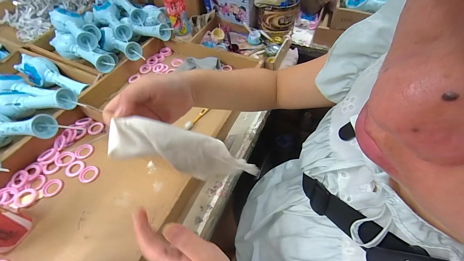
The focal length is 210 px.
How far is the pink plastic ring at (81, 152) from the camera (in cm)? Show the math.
Edge pixels: (75, 156), (93, 147)
Real size: about 4.8 cm
Size in the image = sqrt((93 - 75)^2 + (156 - 147)^2) = 20 px
Distance from the camera = focal length * real size / size in the image = 210 * 4.8 / 20 = 50.4 cm
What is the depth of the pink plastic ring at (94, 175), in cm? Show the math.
Edge pixels: (79, 174), (99, 174)
Real size: about 4.3 cm
Size in the image = 99 - 79 = 20 px
Distance from the camera = focal length * real size / size in the image = 210 * 4.3 / 20 = 45.1 cm
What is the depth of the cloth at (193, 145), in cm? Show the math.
Edge pixels: (108, 134), (259, 170)
Real size: about 19.3 cm
Size in the image = sqrt((259 - 108)^2 + (170 - 134)^2) = 155 px
Distance from the camera = focal length * real size / size in the image = 210 * 19.3 / 155 = 26.1 cm
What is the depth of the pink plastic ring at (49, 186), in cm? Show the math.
Edge pixels: (42, 188), (62, 188)
Real size: about 4.2 cm
Size in the image = 62 - 42 = 20 px
Distance from the camera = focal length * real size / size in the image = 210 * 4.2 / 20 = 44.1 cm
